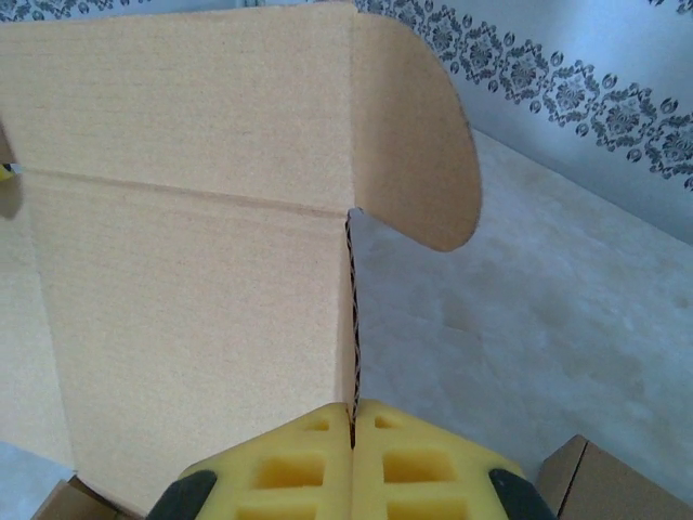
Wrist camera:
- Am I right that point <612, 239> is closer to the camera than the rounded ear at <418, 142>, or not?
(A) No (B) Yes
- A
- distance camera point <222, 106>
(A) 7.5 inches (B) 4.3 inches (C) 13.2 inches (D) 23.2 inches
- B
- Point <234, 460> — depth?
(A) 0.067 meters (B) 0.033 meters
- A
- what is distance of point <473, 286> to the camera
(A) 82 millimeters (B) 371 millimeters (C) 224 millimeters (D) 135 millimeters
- B
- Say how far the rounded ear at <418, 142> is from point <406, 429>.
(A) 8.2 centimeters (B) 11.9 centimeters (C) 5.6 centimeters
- C
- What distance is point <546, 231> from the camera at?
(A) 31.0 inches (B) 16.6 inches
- B
